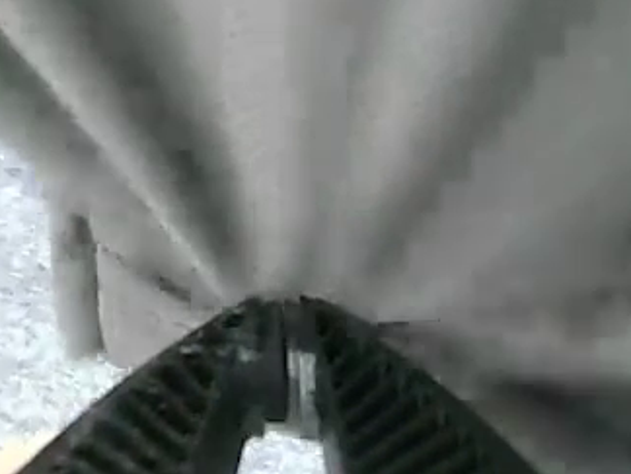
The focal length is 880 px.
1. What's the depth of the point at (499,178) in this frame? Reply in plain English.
The depth is 0.137m.
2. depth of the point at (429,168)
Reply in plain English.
About 0.136m from the camera.
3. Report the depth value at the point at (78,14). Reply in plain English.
Close to 0.132m.
